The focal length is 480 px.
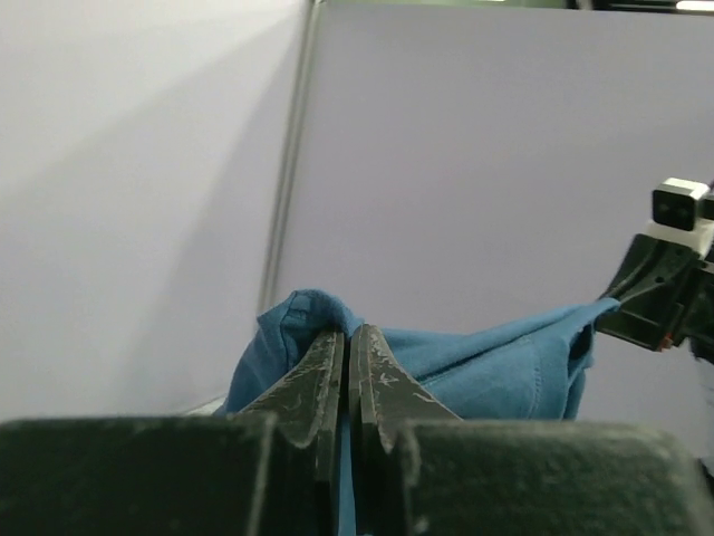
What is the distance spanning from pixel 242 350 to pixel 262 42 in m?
0.711

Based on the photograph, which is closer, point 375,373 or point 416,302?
point 375,373

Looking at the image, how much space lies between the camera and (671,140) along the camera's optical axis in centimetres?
76.6

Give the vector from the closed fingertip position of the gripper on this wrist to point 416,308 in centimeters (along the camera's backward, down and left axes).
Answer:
(-87.8, 6.7, -12.8)

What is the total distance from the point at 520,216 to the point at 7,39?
833 mm

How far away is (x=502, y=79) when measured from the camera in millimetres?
892

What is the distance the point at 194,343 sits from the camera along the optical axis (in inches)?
41.63

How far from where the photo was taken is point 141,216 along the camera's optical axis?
0.861 m

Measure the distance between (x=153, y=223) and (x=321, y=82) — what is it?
497 mm

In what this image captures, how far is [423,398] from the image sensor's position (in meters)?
0.085

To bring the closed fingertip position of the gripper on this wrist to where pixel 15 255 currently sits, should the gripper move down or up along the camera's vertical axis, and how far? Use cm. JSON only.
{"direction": "up", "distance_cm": 3.9}

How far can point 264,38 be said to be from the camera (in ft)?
3.220

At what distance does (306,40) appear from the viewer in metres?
1.086

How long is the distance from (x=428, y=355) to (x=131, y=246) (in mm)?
827

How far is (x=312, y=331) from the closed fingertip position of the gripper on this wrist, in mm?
15

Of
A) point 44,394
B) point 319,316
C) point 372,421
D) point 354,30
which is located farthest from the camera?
point 354,30

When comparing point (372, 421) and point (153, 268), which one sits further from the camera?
point (153, 268)

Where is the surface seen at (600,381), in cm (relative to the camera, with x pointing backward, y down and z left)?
(-84.4, 20.2, -43.4)

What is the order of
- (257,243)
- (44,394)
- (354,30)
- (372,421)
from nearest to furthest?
1. (372,421)
2. (44,394)
3. (354,30)
4. (257,243)

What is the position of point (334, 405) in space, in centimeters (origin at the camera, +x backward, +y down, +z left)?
(-8.4, 2.4, 0.4)

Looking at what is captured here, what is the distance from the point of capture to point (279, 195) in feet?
3.787

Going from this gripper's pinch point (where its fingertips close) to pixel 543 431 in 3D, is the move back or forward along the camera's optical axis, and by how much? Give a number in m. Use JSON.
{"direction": "back", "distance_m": 0.117}

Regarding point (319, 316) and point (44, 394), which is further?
point (44, 394)

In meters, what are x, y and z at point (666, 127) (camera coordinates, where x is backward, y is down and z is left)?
(-0.768, -0.227, -0.501)

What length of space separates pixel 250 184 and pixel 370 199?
26.9 cm

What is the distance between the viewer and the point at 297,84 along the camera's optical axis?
1.101 meters

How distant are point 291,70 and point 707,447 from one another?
3.317ft
